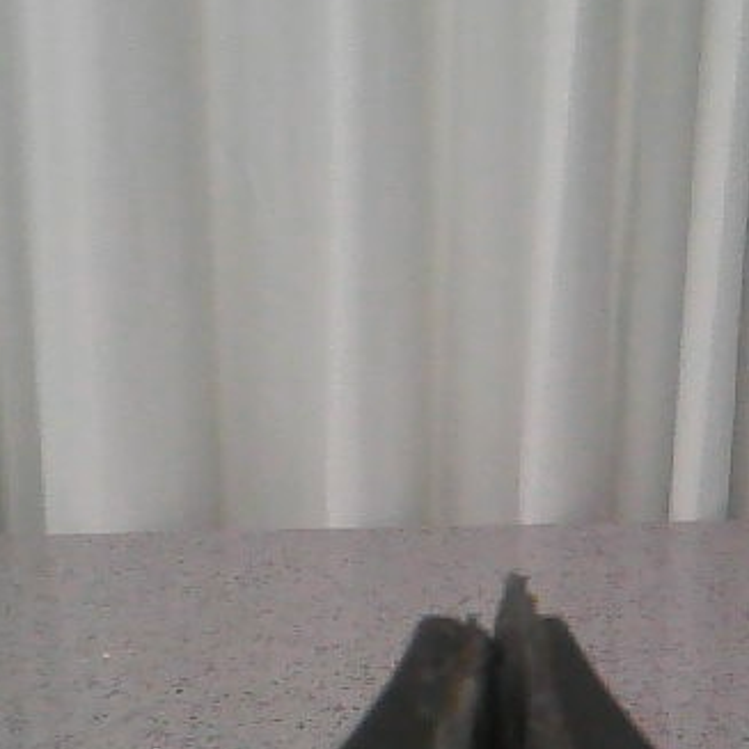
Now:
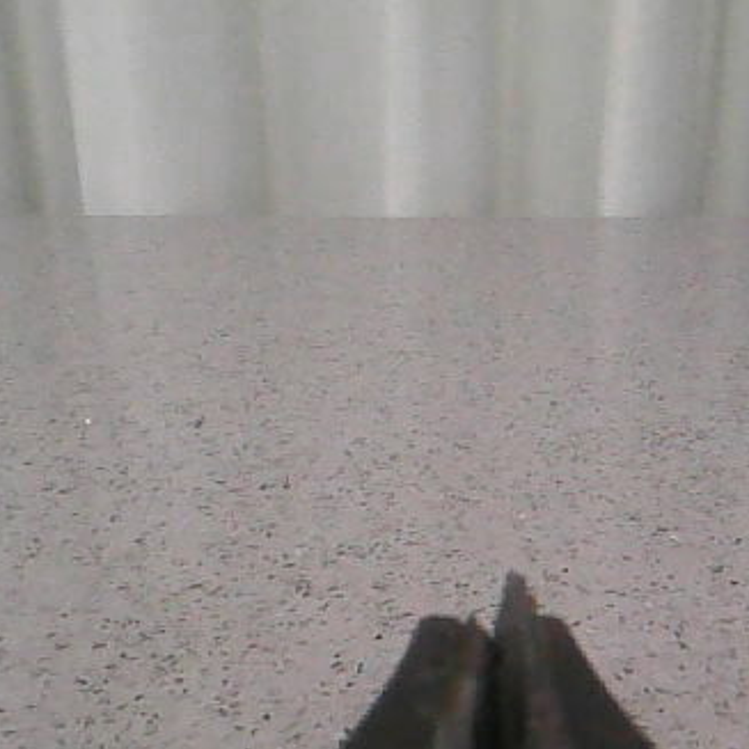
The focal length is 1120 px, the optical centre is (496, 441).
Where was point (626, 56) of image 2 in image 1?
[539, 393]
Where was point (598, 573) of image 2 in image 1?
out of view
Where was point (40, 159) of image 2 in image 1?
[8, 483]
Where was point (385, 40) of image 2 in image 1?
[328, 383]
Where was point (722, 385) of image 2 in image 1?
hidden
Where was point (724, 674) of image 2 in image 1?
out of view
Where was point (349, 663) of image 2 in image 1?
out of view
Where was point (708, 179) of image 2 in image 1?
[616, 491]
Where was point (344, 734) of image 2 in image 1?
out of view
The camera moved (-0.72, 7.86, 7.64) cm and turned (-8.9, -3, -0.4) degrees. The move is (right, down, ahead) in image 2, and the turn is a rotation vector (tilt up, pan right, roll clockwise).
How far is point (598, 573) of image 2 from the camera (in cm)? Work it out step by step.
Same point in image 1: out of view, so can't triangulate
Estimated depth ≈ 30.2 cm
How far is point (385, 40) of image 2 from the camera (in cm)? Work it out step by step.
Same point in image 1: (328, 383)
Lens distortion: small
Corrected for the turn = (328, 383) rotated by (8.9, 3, 0.4) degrees = (386, 206)
Parallax in y = 206 − 40 = 166 px
Pixels from centre = 206 − 441 = -235 px
Depth = (focal length × move down − pixels from centre × move ahead) ÷ parallax = (1120 × 7.86 − (-235) × 7.64) ÷ 166 = (8803.2 − (-1795.4)) ÷ 166 = 10598.6 ÷ 166 = 63.8 cm
